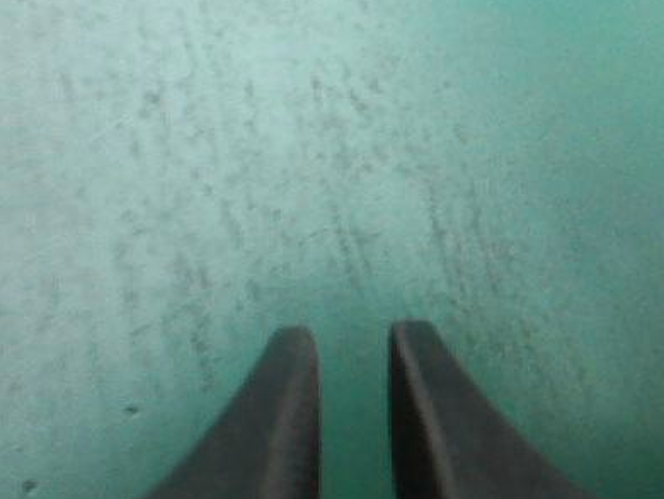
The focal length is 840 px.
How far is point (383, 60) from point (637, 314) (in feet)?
0.54

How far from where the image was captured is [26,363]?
207 mm

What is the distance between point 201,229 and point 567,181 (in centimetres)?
20.4

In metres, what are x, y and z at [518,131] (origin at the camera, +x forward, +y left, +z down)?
(0.380, -0.085, -0.054)

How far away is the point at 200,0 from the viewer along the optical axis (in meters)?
0.28

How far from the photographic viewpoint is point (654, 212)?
0.43 metres

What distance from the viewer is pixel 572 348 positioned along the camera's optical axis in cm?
34.5

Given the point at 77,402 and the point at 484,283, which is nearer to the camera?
the point at 77,402

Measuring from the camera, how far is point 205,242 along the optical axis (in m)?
0.25

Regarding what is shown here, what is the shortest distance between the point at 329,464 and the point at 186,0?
0.515ft

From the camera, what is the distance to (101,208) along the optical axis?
23.3 cm

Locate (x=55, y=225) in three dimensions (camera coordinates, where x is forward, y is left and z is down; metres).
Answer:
(0.223, 0.073, -0.006)

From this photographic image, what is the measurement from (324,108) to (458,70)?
0.09 metres

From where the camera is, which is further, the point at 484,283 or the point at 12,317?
the point at 484,283

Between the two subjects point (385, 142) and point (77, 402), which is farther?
point (385, 142)

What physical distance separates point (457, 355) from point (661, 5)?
1.185ft

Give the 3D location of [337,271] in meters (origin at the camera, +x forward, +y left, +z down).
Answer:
(0.280, -0.002, 0.007)

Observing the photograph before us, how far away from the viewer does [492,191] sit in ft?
1.15

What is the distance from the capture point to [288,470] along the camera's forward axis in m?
0.09

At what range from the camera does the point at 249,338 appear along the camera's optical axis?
0.25 m
